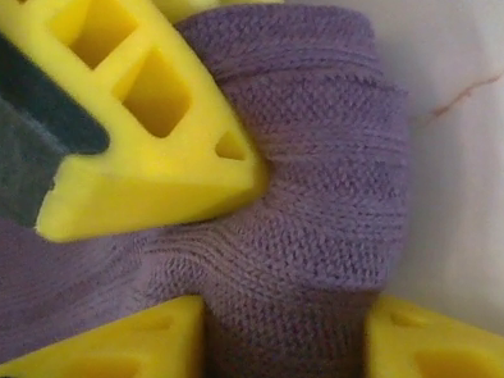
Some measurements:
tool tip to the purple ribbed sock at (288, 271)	23 mm
